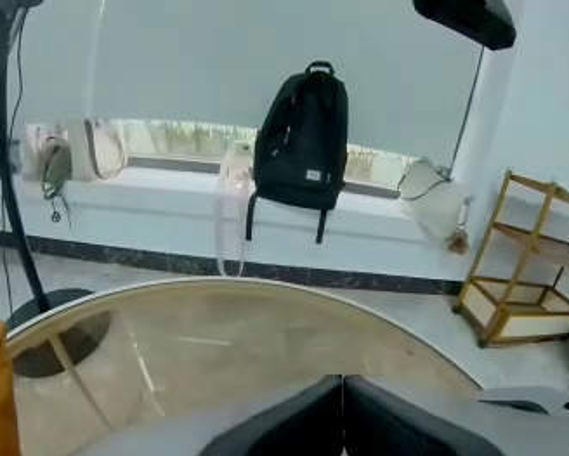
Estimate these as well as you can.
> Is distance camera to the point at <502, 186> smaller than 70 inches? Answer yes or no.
Yes.
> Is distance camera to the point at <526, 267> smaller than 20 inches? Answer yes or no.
No.
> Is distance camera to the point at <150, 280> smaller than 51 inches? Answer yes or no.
Yes.
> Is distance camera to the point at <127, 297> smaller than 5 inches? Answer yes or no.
No.
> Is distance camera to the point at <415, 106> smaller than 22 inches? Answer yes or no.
No.
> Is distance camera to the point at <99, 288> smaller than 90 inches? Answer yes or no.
Yes.
